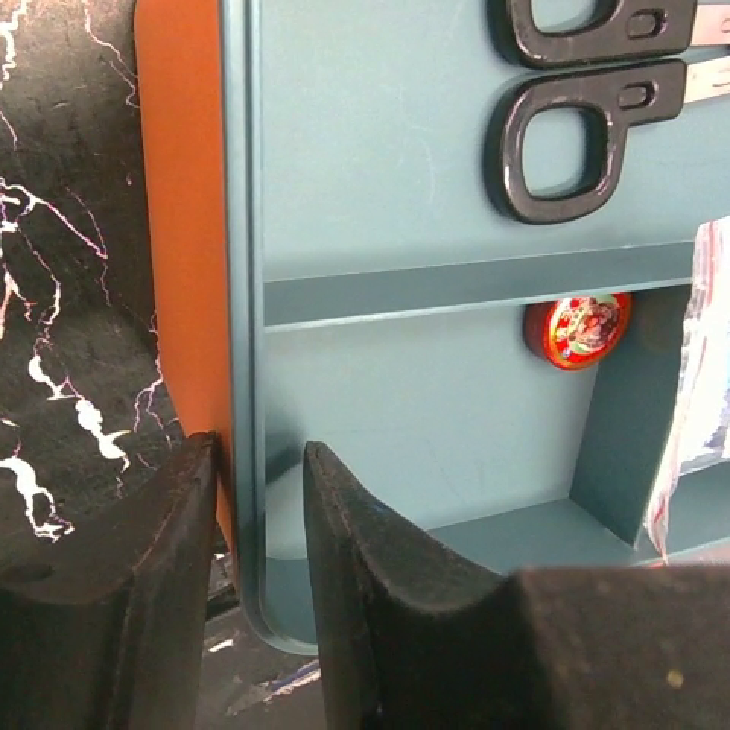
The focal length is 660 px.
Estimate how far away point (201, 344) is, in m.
0.140
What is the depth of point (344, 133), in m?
0.155
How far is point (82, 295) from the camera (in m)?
0.228
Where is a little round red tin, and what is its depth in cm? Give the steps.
Pixel: (577, 326)
Edge pixels: (527, 338), (625, 328)
Apparent size = √((625 − 527)² + (338 − 328)²) = 99 px
Real size ≈ 3.0 cm
Distance from the camera = focal length × real size / apparent size = 660 × 3.0 / 99 = 20.0 cm
